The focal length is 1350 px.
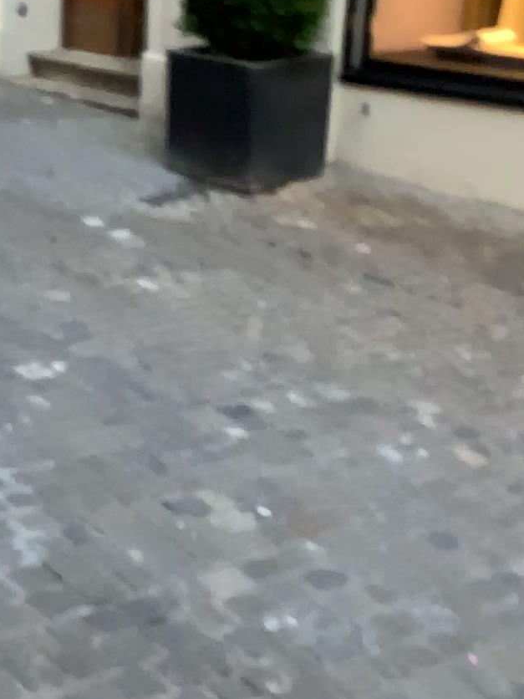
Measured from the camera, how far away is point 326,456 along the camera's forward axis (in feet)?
11.9

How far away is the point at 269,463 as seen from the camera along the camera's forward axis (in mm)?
3530

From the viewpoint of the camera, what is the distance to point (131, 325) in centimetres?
444

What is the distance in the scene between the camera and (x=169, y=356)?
165 inches

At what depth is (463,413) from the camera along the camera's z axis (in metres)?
4.17

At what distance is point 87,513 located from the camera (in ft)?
10.1
